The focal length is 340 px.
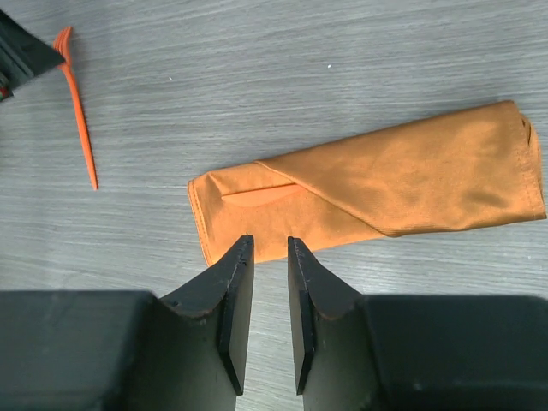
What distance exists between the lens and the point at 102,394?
0.096ft

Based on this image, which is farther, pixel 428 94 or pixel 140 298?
pixel 428 94

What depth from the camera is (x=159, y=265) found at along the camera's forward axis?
0.348 meters

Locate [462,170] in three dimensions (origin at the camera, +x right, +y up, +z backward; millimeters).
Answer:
(125, 23, -222)

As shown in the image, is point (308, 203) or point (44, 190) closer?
point (308, 203)

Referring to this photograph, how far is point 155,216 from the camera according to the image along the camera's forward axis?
0.344 metres

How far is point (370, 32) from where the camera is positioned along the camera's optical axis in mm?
255

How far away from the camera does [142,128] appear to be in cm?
34.0

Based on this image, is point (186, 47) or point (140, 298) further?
point (186, 47)

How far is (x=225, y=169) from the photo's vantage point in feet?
0.962

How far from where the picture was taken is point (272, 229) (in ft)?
0.927

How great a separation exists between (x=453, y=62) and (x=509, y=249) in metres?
0.140

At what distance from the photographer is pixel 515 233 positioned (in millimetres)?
233

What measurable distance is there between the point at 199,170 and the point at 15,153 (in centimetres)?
26.7

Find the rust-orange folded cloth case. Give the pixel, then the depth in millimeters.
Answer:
(385, 180), 240 millimeters

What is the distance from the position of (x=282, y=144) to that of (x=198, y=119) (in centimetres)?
8.9

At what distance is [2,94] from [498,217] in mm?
386

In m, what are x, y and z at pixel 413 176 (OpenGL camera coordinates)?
(0.097, 0.020, -0.234)
